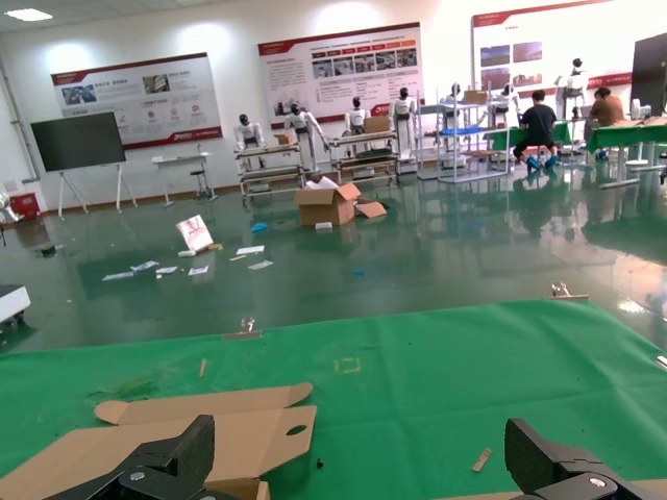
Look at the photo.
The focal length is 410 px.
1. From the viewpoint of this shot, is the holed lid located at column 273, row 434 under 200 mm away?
No
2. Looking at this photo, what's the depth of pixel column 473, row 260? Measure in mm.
Roughly 3215 mm
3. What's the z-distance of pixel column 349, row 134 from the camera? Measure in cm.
Roughly 695.4 cm
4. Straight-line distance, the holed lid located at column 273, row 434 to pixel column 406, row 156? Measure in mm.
Roughly 7079 mm
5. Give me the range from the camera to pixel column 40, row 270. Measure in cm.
Roughly 416.4 cm
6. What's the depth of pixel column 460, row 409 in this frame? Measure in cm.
Roughly 50.1 cm
